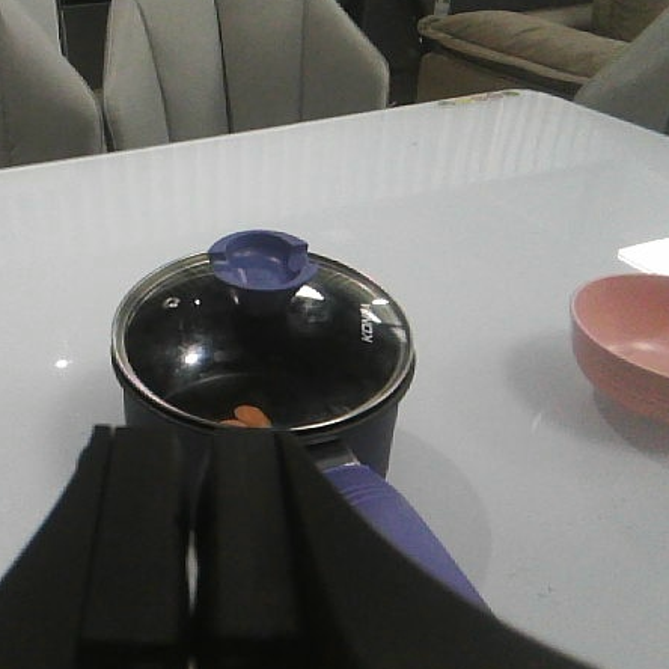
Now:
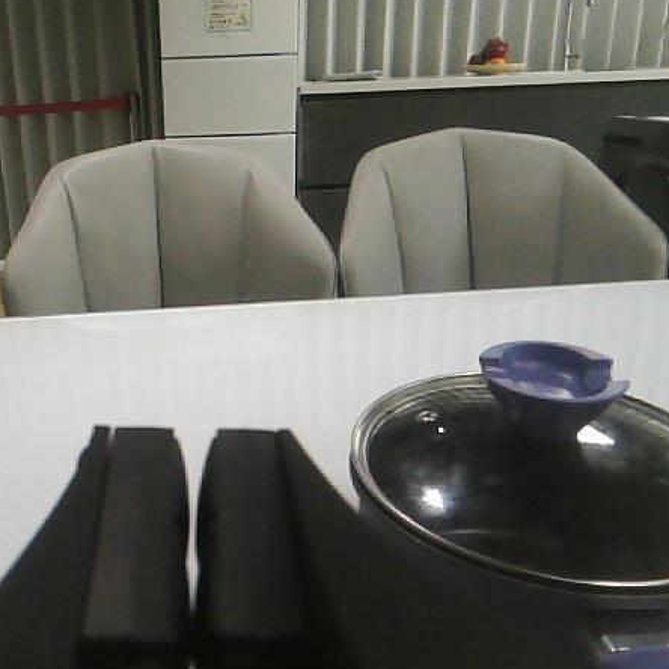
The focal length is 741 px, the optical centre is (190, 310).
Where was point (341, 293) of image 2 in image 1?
[108, 138]
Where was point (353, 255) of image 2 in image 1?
[116, 97]
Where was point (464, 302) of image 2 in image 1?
[212, 147]
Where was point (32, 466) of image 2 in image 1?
out of view
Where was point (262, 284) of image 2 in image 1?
[29, 135]
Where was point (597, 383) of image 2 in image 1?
[296, 266]
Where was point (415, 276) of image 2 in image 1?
[177, 114]
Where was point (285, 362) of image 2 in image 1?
[57, 228]
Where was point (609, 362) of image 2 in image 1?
[305, 246]
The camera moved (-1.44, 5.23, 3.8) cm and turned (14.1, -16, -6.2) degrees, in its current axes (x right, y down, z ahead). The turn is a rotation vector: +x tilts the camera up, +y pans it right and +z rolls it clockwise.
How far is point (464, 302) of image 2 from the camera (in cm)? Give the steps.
In image 1: (212, 147)
Lens distortion: small
Corrected for the turn = (212, 147) rotated by (-14.1, 16, 6.2) degrees = (432, 344)
Shift in y = 344 - 302 = 42 px
Pixels from centre = 344 - 310 = 34 px
Depth = (focal length × move down - pixels from centre × move ahead) / shift = (741 × 5.23 - 34 × 3.8) / 42 = (3875.43 - 129.2) / 42 = 3746.23 / 42 = 89.2 cm
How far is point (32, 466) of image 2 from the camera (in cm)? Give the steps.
In image 1: out of view, so can't triangulate
Depth by eye ≈ 55.9 cm
